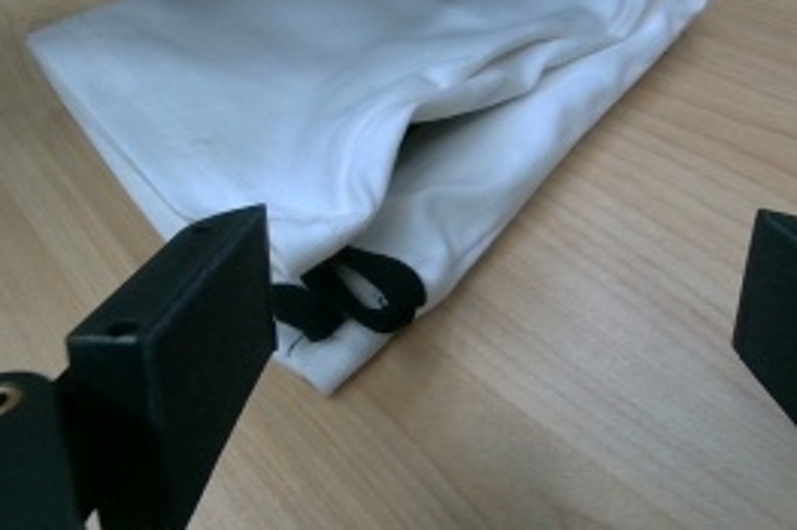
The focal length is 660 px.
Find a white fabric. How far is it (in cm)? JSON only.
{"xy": [246, 80], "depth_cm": 20.8}
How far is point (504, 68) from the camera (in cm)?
18.2
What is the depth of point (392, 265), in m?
0.145
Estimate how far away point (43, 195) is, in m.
0.215
